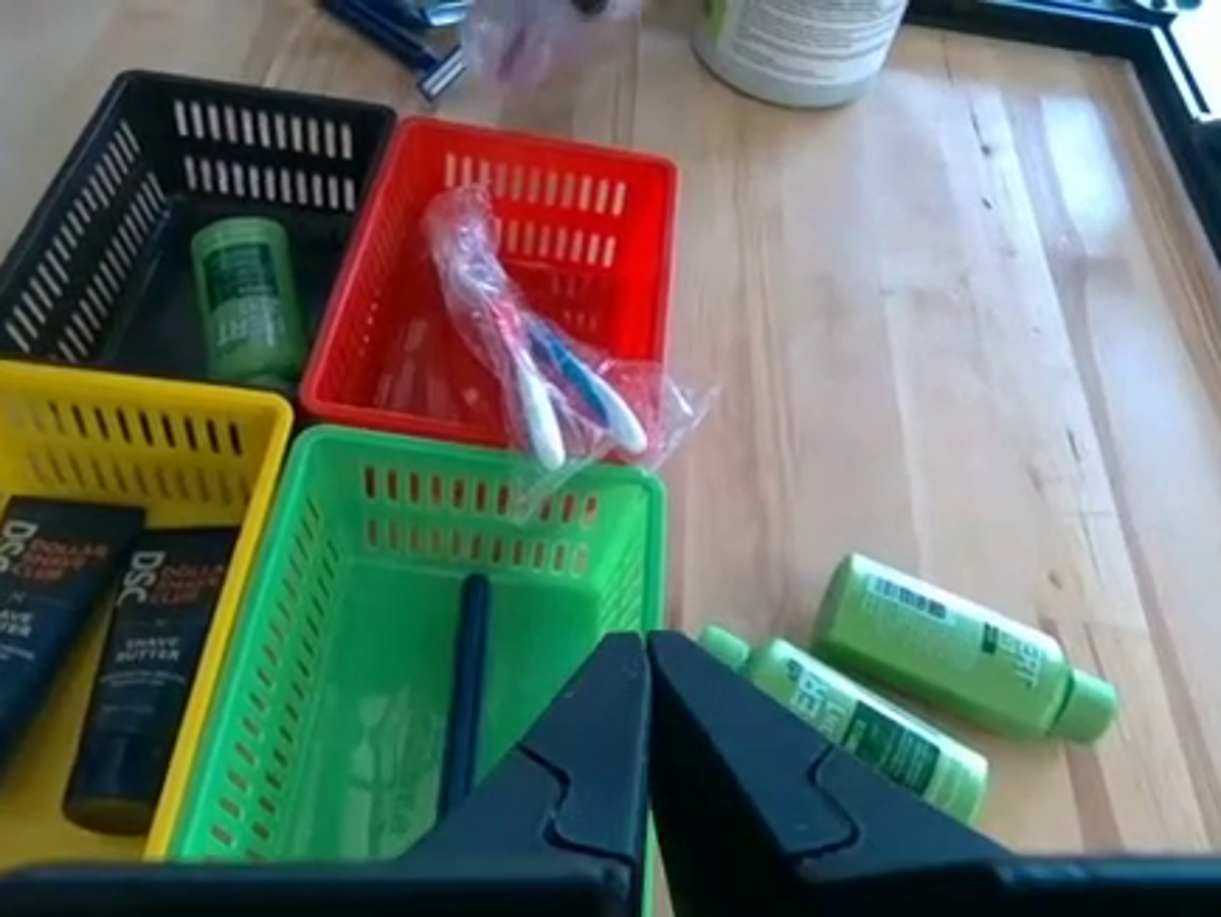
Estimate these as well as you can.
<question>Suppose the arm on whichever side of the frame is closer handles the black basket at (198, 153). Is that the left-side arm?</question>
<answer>yes</answer>
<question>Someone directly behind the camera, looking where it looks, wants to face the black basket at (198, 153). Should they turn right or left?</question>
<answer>left</answer>
